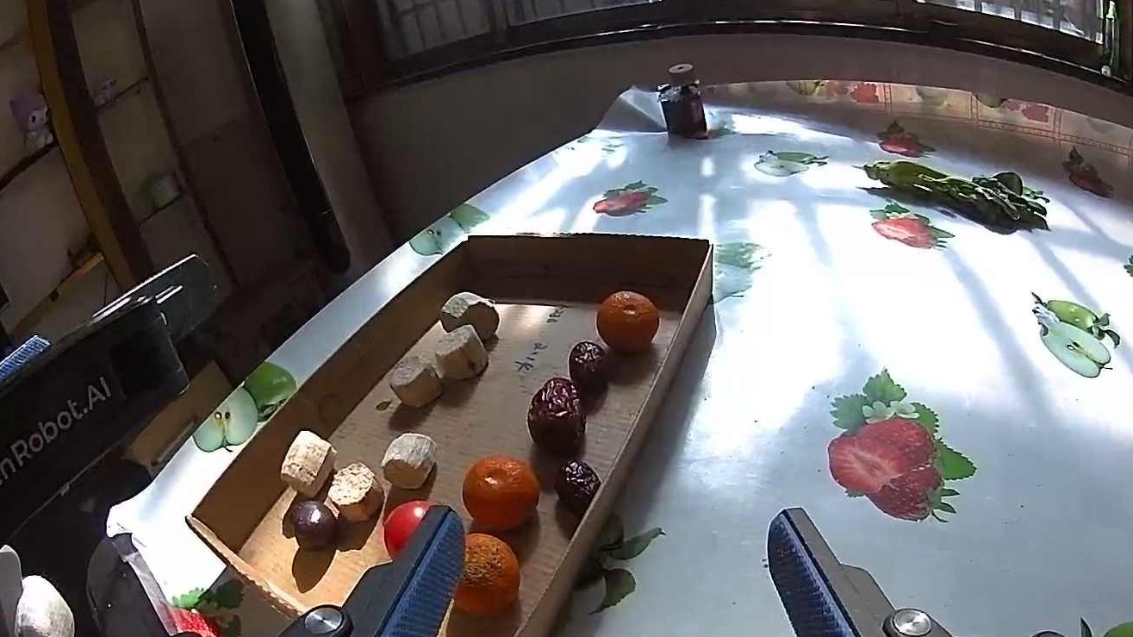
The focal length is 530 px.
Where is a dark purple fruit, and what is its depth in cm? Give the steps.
Pixel: (557, 410)
Opposite edges: (552, 453), (561, 377)
Apparent size = √((561 − 552)² + (453 − 377)²) = 77 px
True size ≈ 3.8 cm
Depth = focal length × true size / apparent size = 530 × 3.8 / 77 = 26.2 cm
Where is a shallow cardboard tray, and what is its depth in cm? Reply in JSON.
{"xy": [547, 286], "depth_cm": 38.1}
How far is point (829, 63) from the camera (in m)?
1.039
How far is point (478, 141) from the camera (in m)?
1.618
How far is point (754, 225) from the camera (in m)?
0.417
